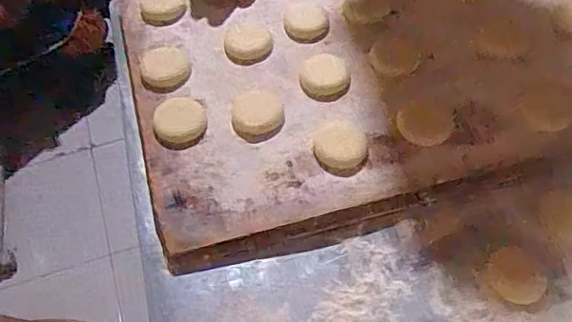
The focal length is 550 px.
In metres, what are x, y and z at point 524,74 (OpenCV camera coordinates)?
(0.297, -0.107, 0.681)

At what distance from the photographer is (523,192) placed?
0.592 m

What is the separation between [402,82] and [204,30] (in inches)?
10.37

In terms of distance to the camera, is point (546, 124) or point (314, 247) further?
point (546, 124)

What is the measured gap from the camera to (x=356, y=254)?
56.9 cm

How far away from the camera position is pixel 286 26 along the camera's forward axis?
2.345 feet

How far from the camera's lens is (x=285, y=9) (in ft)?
2.400

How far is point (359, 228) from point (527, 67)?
314mm

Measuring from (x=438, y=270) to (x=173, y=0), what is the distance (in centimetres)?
47.7

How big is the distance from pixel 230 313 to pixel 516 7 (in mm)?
553

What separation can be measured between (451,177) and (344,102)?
0.495ft

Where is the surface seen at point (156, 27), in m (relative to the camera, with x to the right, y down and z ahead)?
(-0.169, -0.175, 0.716)

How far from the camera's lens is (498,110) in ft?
2.131

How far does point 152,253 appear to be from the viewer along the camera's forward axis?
1.849 feet

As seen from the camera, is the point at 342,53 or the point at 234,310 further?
the point at 342,53

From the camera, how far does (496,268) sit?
0.557 meters

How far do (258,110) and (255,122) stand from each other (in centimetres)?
1.7

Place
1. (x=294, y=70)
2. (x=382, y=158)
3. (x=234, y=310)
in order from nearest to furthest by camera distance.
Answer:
1. (x=234, y=310)
2. (x=382, y=158)
3. (x=294, y=70)

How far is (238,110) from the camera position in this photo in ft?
2.090

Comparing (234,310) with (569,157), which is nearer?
(234,310)

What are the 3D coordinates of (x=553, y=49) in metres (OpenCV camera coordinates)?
(0.344, -0.144, 0.704)

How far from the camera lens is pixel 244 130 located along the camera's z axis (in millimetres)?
627

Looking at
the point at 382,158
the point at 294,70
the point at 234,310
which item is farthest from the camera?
the point at 294,70
